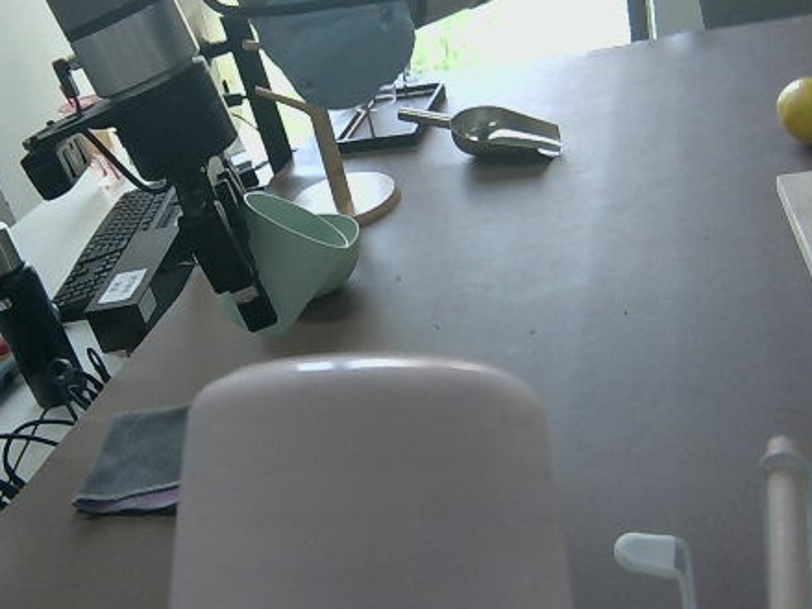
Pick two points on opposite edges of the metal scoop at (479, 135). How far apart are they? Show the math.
Real span ≈ 7.5 cm
Opposite edges: (479, 156), (480, 106)
Span in the image = √((480 - 479)² + (156 - 106)²) = 50 px
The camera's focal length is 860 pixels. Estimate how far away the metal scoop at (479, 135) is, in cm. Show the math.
Distance from the camera = focal length × real span / span in the image = 860 × 7.5 / 50 = 129.0 cm
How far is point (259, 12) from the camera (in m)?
0.512
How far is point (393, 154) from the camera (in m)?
1.387
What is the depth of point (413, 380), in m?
0.089
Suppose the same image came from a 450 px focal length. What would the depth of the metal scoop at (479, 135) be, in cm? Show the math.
Distance from the camera = focal length × real span / span in the image = 450 × 7.5 / 50 = 67.5 cm
